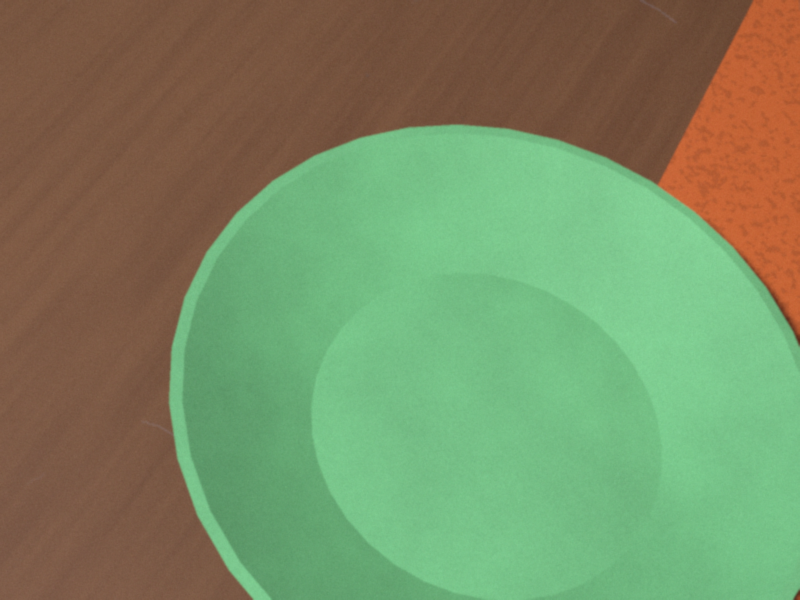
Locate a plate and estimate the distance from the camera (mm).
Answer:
[486, 384], 347 mm

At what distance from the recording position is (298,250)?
344 millimetres

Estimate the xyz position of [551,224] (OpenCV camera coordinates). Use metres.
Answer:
(0.042, -0.021, 0.367)

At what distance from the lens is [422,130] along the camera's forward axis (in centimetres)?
36.1

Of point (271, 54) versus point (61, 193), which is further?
point (271, 54)

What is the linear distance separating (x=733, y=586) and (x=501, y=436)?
0.222 feet

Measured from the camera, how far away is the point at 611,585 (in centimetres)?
32.1

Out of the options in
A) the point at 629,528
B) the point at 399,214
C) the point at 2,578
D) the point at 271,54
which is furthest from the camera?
the point at 271,54

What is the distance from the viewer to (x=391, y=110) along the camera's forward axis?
397mm

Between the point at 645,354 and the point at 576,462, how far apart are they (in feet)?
0.13

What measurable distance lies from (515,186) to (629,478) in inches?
3.41

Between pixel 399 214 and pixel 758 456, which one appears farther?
pixel 399 214

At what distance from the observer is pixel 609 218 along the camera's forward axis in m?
0.37

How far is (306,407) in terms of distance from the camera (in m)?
0.33

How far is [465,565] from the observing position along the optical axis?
0.32 metres

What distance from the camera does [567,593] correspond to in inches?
12.59

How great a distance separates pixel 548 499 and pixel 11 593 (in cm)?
13.1

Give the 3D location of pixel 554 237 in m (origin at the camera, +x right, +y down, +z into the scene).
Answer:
(0.043, -0.017, 0.368)
